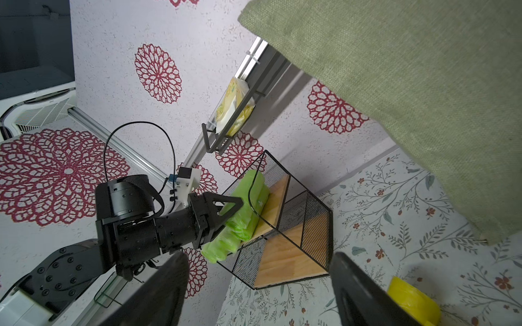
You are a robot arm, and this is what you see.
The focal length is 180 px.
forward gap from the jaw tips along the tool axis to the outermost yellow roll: 6.8 centimeters.
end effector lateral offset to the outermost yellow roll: Right 19.2 centimeters.
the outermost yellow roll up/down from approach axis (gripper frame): Down 16.0 centimeters.
